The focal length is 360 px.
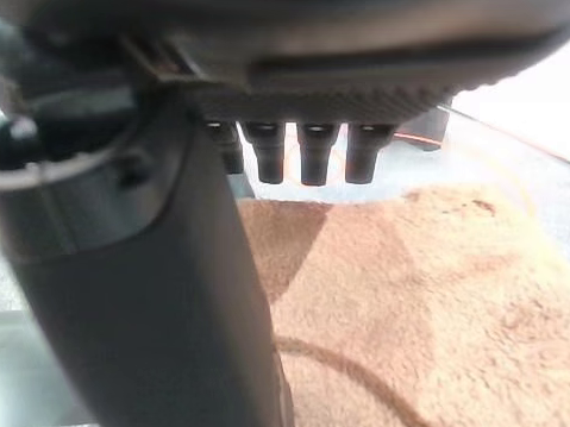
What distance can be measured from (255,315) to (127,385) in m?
0.026

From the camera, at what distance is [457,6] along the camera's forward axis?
0.047m

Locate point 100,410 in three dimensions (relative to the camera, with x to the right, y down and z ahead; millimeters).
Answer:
(-32, 35, 64)

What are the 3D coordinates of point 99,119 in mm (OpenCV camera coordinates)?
(-27, -14, 52)

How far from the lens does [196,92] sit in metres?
0.061

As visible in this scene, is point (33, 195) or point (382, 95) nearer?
point (33, 195)

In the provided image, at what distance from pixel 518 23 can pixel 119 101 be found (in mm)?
57

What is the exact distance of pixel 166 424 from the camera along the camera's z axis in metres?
0.068

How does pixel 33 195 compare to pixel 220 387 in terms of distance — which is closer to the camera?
pixel 33 195

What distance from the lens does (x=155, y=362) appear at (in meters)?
0.061

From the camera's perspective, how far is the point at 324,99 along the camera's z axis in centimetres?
7.1

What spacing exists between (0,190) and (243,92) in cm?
3.9

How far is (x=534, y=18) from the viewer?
4.9 centimetres

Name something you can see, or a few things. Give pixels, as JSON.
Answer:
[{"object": "tan cloth", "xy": [443, 316]}]

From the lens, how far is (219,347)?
0.066 meters

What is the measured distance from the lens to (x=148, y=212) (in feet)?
0.170
